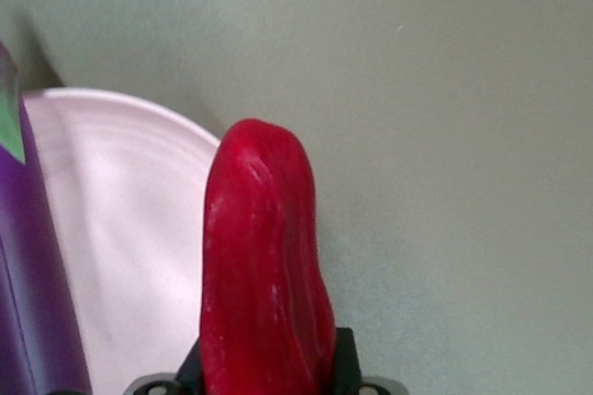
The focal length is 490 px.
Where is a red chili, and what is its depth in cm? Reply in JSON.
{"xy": [268, 319], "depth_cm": 11.8}
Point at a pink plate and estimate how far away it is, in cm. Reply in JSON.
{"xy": [123, 160], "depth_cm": 24.1}
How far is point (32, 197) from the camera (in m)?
0.197
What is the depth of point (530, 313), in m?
0.303
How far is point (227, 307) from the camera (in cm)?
11.9
